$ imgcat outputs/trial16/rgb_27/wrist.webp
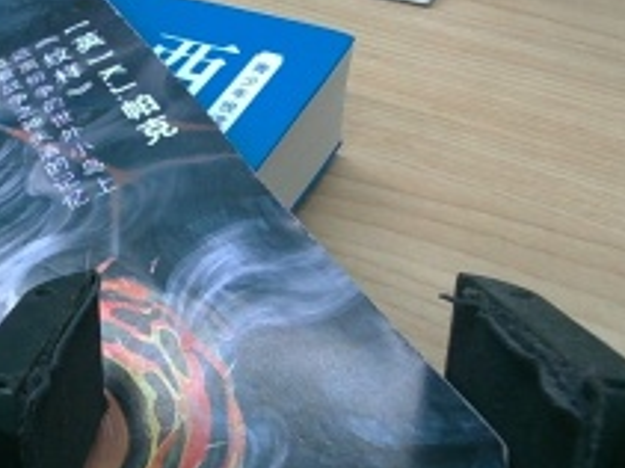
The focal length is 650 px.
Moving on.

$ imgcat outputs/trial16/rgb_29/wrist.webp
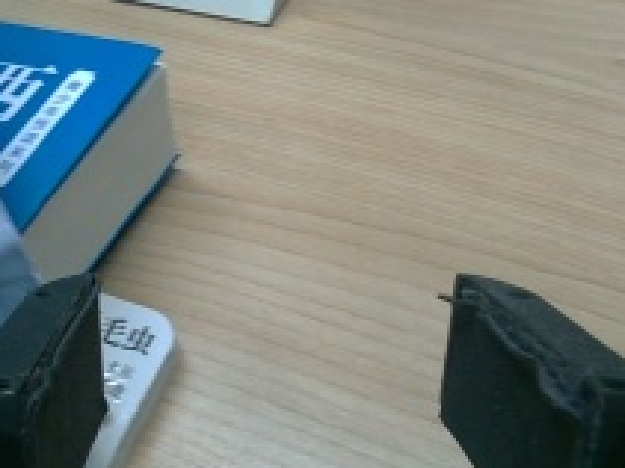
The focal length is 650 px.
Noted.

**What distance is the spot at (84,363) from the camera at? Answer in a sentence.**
The camera sees the spot at (84,363) at a depth of 7.4 centimetres.

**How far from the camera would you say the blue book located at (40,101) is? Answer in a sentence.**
The distance between the camera and the blue book located at (40,101) comes out to 16.5 centimetres.

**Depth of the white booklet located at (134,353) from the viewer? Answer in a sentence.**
Seen from the camera, the white booklet located at (134,353) lies at a depth of 15.7 centimetres.

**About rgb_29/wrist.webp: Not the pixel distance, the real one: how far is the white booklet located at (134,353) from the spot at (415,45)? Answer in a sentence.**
The estimated distance from the spot at (415,45) to the white booklet located at (134,353) is 16.0 centimetres.

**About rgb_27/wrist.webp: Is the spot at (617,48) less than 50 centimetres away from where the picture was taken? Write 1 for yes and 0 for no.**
1

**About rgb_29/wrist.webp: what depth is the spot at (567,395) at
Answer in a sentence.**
The depth of the spot at (567,395) is 7.4 centimetres.

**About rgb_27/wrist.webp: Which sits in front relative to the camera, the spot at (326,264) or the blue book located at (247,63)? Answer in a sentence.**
Out of the spot at (326,264) and the blue book located at (247,63), closest to the camera is the spot at (326,264).

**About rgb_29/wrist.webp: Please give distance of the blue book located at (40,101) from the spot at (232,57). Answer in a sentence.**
The 3D distance between the blue book located at (40,101) and the spot at (232,57) comes to 10.0 centimetres.

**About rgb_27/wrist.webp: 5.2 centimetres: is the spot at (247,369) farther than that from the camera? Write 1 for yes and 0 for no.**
1

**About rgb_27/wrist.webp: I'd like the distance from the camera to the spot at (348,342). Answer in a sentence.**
The picture puts the spot at (348,342) at a depth of 9.0 centimetres.

